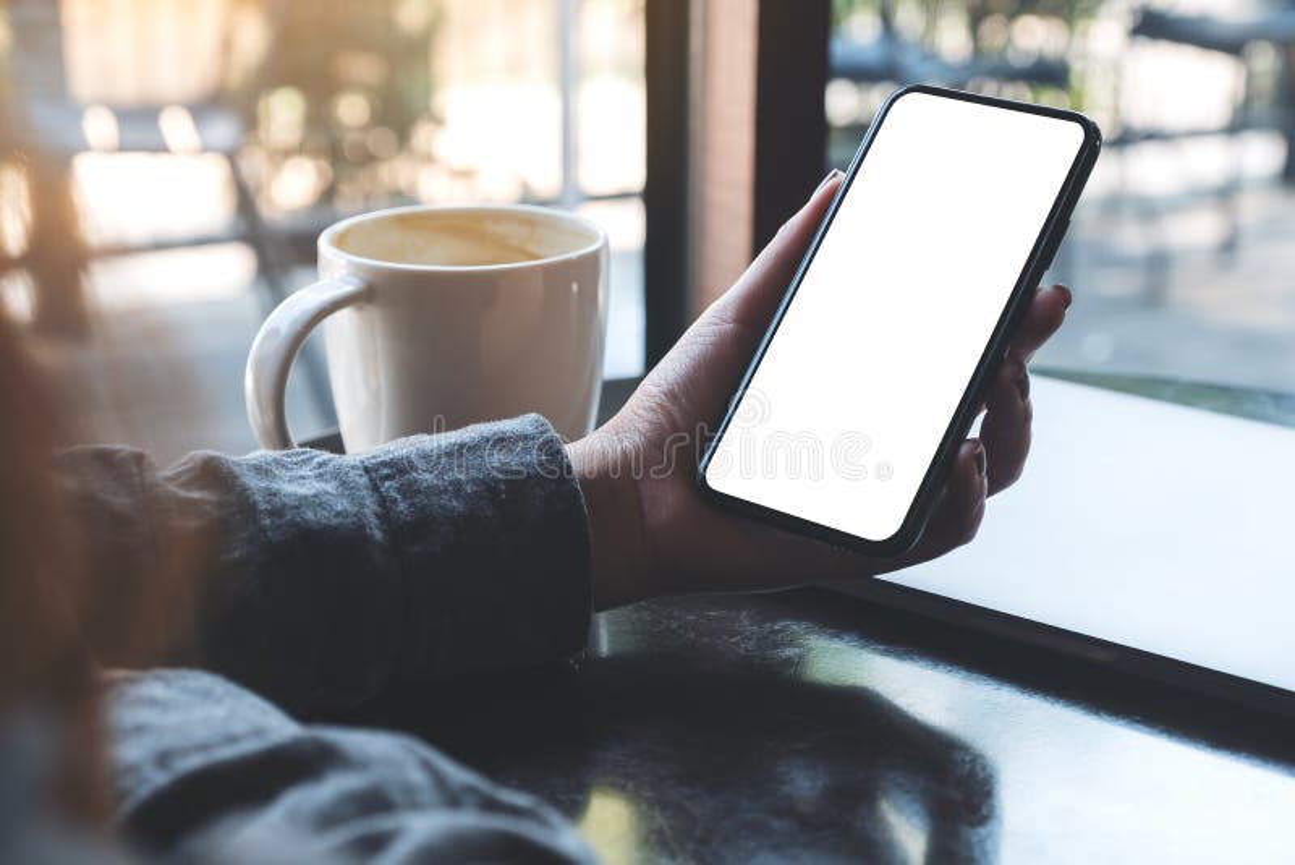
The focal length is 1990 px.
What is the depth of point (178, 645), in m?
0.507
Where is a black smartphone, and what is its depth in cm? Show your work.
Location: (899, 316)
Edge pixels: (782, 524), (1022, 102)
Apparent span = √((1022 − 782)² + (524 − 102)²) = 485 px
Real span ≈ 14.2 cm
Distance from the camera = focal length × real span ÷ apparent span = 1990 × 14.2 ÷ 485 = 58.3 cm
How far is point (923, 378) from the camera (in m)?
0.574
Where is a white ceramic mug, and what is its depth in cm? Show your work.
Location: (442, 323)
Edge pixels: (248, 362), (604, 294)
Apparent span = √((604 − 248)² + (362 − 294)²) = 362 px
Real span ≈ 11.6 cm
Distance from the camera = focal length × real span ÷ apparent span = 1990 × 11.6 ÷ 362 = 63.8 cm
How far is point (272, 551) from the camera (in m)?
0.522
